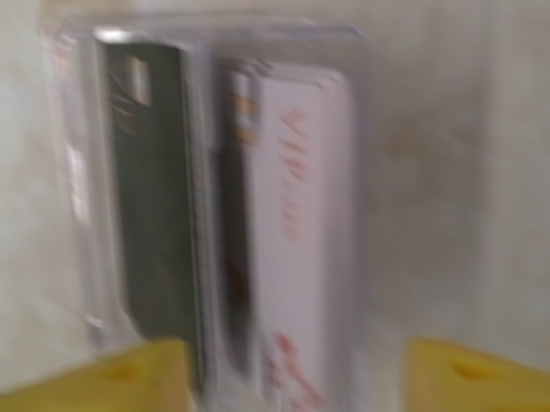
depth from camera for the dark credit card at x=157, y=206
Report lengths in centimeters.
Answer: Estimated at 16.2 cm.
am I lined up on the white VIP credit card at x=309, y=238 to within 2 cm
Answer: yes
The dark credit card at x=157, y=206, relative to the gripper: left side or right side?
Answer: It's left for the dark credit card at x=157, y=206.
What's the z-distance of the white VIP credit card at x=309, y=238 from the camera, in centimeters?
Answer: Approximately 13.9 cm.
